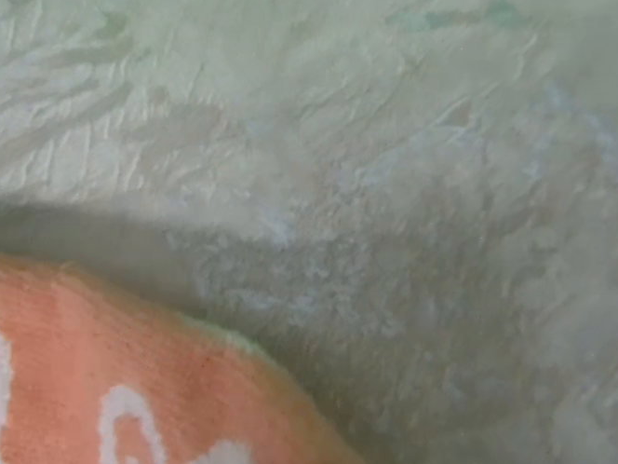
The distance from the camera to the spot at (276, 274) is 128 mm.
The distance between the lens and the spot at (422, 180) is 122 mm.
The spot at (315, 79) has a depth from the camera of 128 mm.
The distance between the lens and the spot at (273, 235) is 128 mm.
